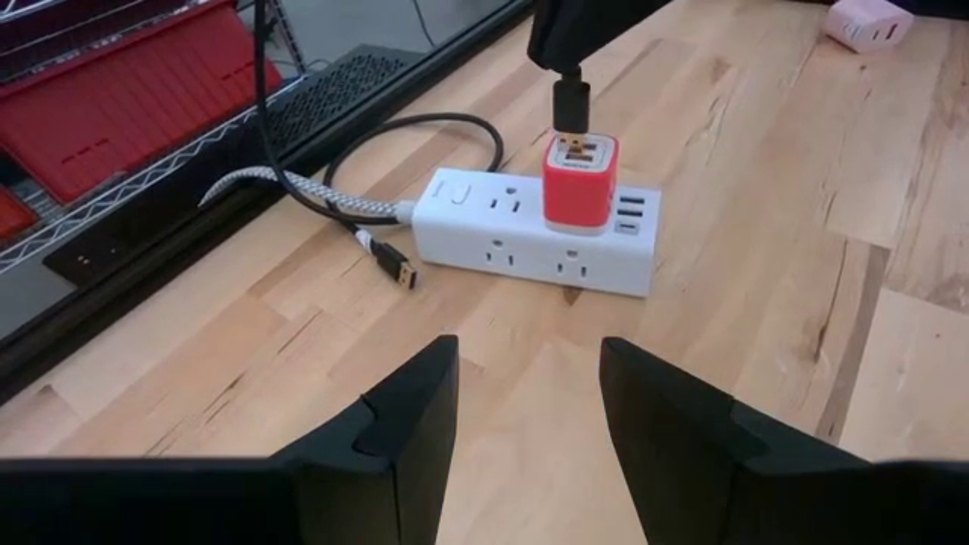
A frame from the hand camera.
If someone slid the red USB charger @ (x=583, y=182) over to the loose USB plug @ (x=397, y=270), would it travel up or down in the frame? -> down
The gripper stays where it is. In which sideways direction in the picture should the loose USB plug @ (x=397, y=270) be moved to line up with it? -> right
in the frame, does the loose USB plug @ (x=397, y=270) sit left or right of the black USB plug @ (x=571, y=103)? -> left
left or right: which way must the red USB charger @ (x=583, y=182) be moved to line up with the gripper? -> left
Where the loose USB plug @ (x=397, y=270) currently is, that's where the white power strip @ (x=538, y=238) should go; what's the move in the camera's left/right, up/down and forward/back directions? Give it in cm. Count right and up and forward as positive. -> (-7.9, -1.6, 3.4)
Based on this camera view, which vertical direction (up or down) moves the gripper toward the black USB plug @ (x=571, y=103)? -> up
